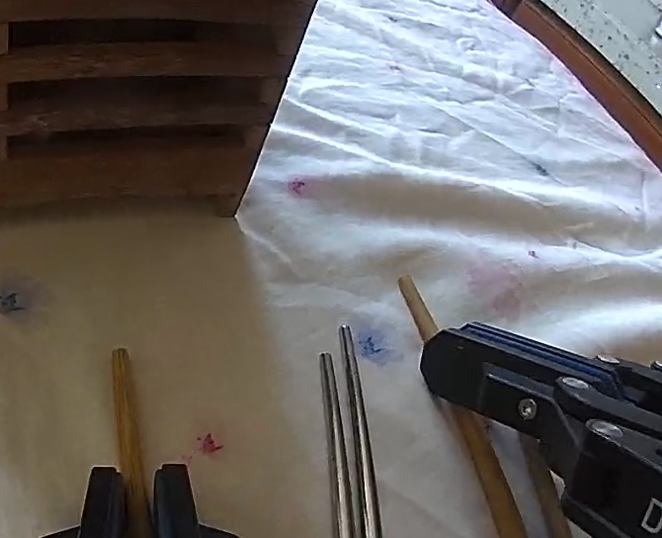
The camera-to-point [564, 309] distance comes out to 22 centimetres.
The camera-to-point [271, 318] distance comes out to 16 centimetres.
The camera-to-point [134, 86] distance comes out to 13 centimetres.
